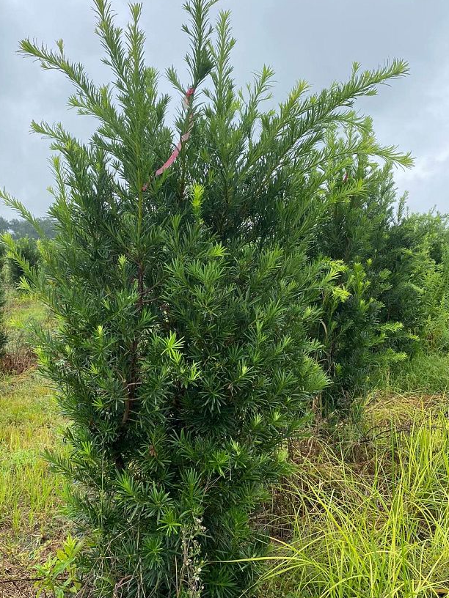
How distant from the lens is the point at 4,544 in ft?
9.72

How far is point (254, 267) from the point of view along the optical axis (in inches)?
85.5

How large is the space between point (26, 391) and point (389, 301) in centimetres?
502

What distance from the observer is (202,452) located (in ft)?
6.62

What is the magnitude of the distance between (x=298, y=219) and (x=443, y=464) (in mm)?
2444

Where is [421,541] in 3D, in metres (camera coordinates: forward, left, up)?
(2.84, -1.21, -1.48)

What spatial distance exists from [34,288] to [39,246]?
0.63 feet

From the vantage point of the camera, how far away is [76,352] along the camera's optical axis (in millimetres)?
2105

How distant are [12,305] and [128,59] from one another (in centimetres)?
1323

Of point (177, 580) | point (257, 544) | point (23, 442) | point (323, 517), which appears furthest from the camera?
point (23, 442)

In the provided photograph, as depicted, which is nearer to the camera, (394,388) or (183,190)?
(183,190)

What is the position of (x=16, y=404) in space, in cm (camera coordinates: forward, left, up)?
(580, 264, -134)

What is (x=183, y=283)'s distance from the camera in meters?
1.93

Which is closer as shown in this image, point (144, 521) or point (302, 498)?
point (144, 521)

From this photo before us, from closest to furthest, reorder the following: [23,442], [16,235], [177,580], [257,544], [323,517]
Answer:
1. [177,580]
2. [257,544]
3. [323,517]
4. [23,442]
5. [16,235]

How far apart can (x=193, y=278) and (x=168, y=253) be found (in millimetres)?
176

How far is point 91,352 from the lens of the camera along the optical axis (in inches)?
79.9

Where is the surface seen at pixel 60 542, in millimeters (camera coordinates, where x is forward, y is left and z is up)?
(2856, 1035, -1539)

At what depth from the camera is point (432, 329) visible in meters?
7.32

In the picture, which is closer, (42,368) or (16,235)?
(42,368)

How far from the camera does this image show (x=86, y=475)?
213 cm

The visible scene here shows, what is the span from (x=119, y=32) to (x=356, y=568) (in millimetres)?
2748

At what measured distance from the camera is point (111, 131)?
2.18 meters
